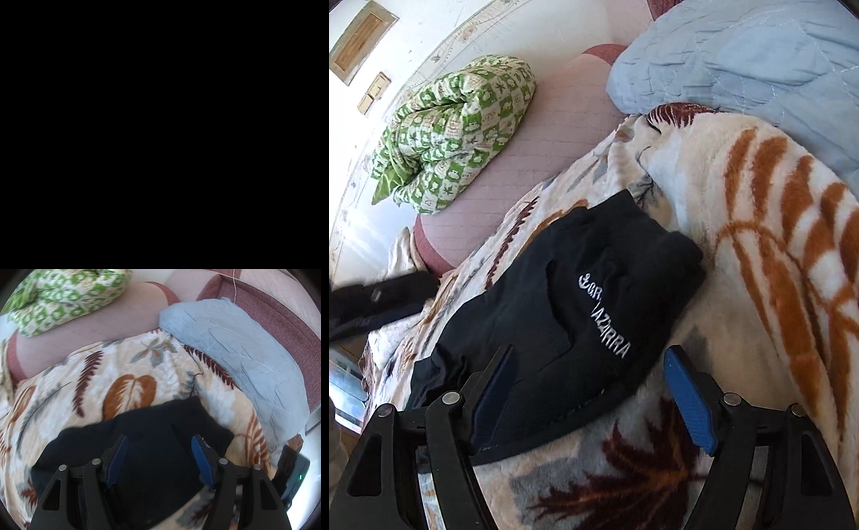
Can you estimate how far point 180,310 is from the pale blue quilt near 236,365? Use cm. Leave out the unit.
27.2

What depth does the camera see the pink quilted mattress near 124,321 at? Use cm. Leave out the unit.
35.6

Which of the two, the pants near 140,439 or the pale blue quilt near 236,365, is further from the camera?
pale blue quilt

